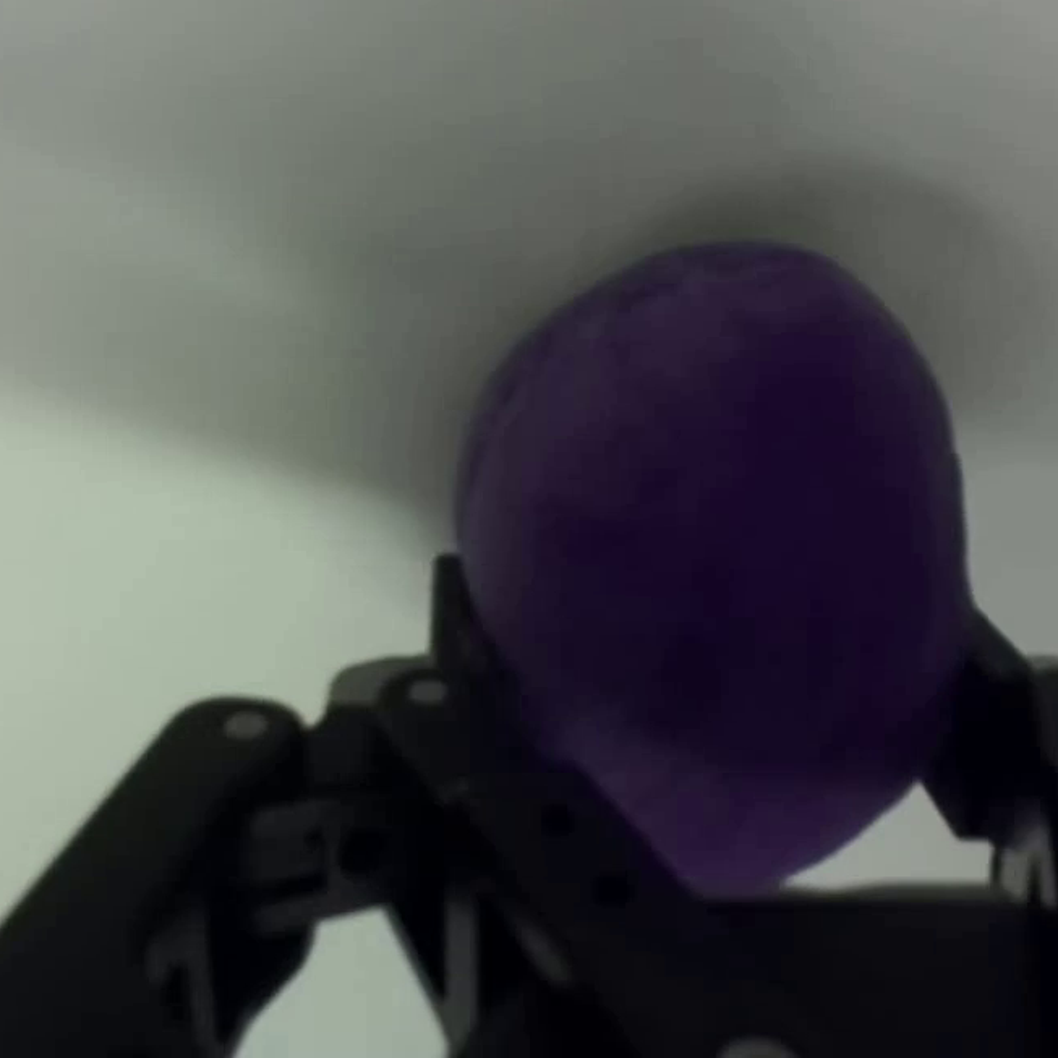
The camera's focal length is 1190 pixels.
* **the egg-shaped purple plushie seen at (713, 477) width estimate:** 5.8 cm
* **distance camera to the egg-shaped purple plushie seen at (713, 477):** 13.1 cm
